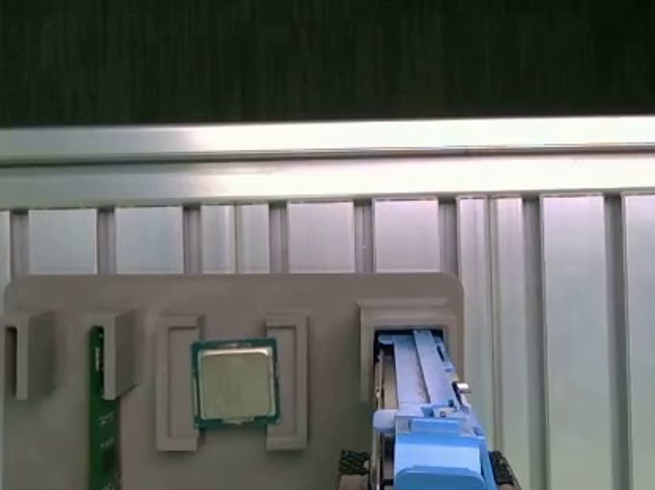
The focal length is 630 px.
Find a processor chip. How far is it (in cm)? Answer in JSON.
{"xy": [236, 391], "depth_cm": 26.9}
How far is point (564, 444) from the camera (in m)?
0.294
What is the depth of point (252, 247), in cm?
29.0
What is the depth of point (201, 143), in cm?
29.0
